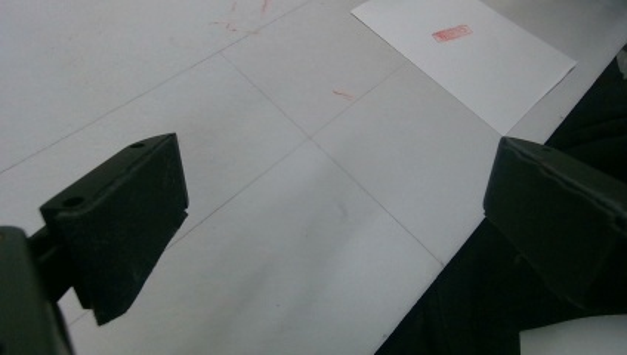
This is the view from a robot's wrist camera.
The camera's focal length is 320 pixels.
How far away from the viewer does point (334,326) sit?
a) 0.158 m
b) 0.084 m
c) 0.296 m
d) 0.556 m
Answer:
a)
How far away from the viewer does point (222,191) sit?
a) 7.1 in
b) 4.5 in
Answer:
a)
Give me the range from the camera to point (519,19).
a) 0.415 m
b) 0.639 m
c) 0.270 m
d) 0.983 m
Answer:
c)
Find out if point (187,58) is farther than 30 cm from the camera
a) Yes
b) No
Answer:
b)
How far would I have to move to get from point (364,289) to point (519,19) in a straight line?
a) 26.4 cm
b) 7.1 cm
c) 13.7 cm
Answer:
a)
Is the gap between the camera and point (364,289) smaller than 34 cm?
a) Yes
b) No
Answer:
a)
